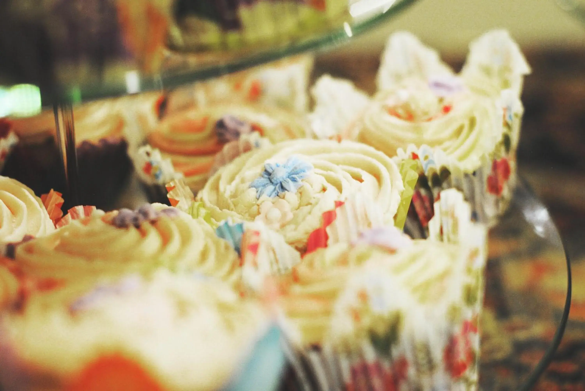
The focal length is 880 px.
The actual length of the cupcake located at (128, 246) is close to 7.1 centimeters.
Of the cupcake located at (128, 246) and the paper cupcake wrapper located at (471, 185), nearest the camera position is the cupcake.
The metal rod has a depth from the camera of 34.4 centimeters.
